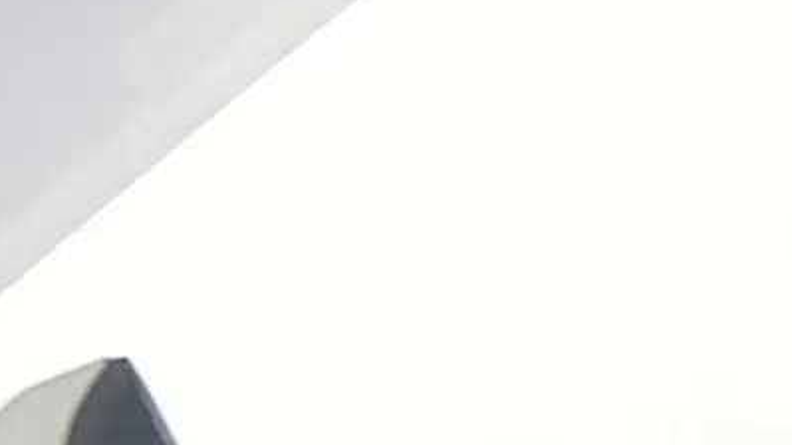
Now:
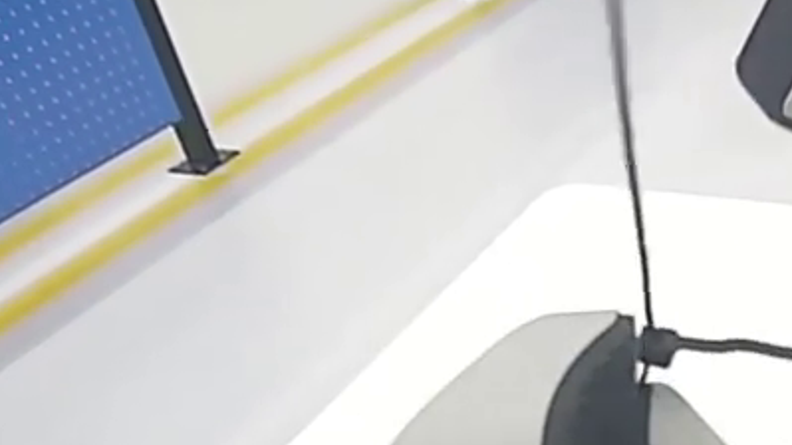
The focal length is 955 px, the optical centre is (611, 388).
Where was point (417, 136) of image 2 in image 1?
out of view
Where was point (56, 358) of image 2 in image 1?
out of view
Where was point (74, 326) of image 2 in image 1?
out of view
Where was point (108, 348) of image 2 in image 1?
out of view
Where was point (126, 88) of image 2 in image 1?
out of view
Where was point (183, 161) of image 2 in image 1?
out of view
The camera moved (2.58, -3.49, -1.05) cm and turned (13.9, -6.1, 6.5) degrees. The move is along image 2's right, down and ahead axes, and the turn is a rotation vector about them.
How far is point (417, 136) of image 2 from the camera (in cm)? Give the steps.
Same point in image 1: out of view, so can't triangulate
Depth by eye ≈ 247.7 cm
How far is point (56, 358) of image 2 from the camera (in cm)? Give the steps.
Same point in image 1: out of view, so can't triangulate
Depth by eye ≈ 186.1 cm
